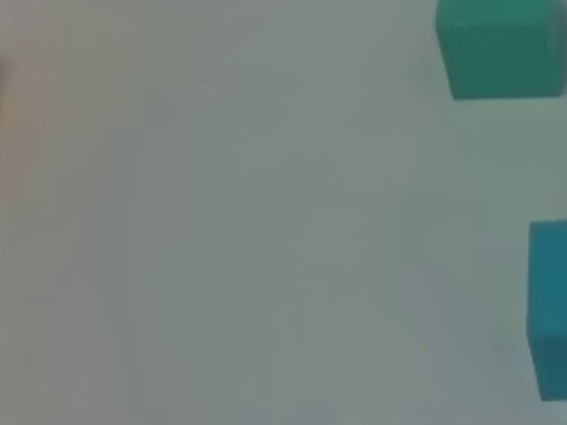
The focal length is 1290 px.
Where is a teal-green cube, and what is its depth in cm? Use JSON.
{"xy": [501, 37], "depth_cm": 42.8}
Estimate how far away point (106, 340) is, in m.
0.407
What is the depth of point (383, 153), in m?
0.445
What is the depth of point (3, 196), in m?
0.449
